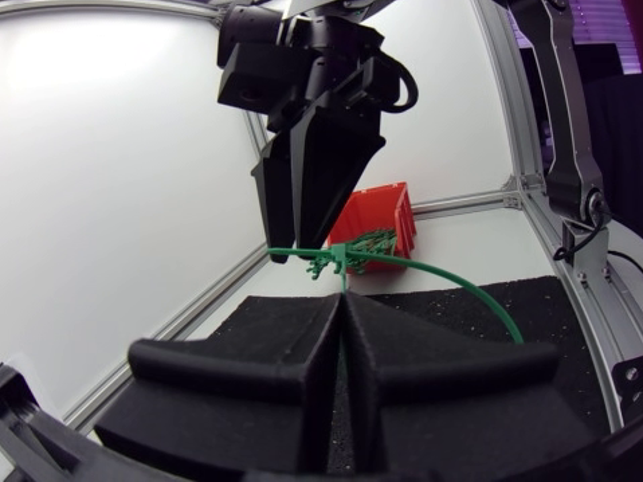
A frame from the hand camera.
Which would the camera see as farther away: the surface at (224, 400) or the surface at (192, 215)? Answer: The surface at (192, 215).
Which is closer to the camera if you compare the surface at (355, 18) and the surface at (114, 375)? Answer: The surface at (355, 18).
Checking: how far is the surface at (297, 313) from my camera right now? Answer: 8 centimetres.
